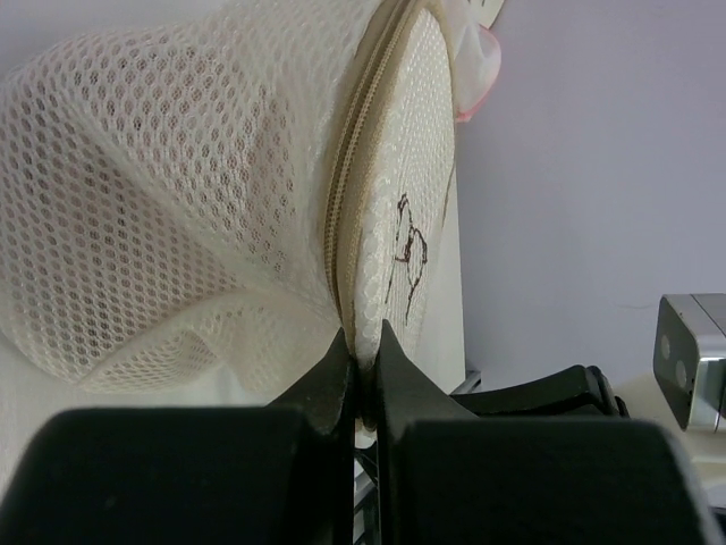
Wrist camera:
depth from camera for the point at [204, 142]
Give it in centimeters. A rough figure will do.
13 cm
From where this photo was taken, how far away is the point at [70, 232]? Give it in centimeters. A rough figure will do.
15 cm
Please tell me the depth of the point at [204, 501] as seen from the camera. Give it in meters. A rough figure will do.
0.03 m
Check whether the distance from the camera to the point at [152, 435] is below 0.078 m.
Yep
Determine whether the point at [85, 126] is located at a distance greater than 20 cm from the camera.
Nope
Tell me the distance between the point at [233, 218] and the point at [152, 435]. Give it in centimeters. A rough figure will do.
11 cm
